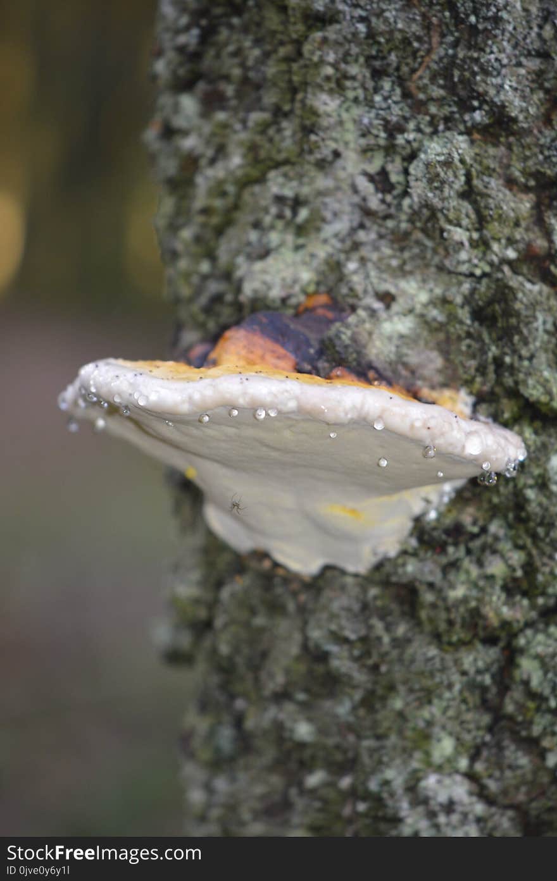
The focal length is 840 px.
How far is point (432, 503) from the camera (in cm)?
29.9
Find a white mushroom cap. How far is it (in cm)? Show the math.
Pixel: (294, 455)
Endpoints: (61, 401), (512, 465)
Size in pixels = sqrt((512 - 61)^2 + (465 - 401)^2) = 456 px
Real size ≈ 13.5 cm
Distance = focal length * real size / size in pixels = 840 * 13.5 / 456 = 24.9 cm
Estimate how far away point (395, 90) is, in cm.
28.5
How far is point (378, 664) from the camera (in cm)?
32.2
